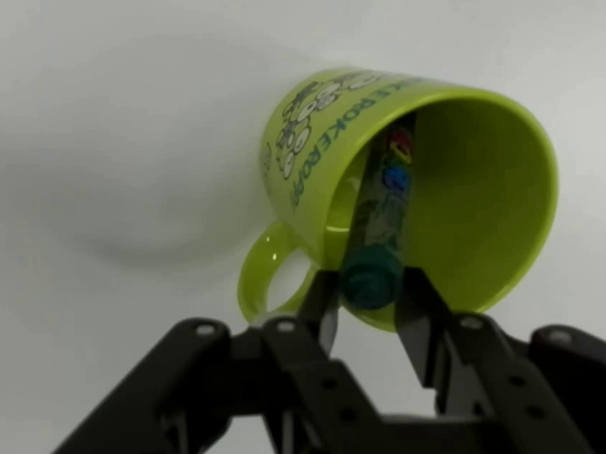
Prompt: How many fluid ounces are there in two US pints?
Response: 32 fluid ounces

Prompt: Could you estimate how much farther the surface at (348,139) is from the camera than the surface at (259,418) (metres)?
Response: 0.042 metres

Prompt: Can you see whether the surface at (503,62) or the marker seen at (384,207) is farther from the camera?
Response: the surface at (503,62)

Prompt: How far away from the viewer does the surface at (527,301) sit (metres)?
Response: 0.329 metres

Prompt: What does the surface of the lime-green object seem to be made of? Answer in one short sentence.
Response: It seems to be made of glazed ceramic.

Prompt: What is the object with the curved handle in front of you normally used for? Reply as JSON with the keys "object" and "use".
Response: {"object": "mug", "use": "holding drinks"}

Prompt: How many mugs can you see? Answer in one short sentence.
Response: There is one mug.

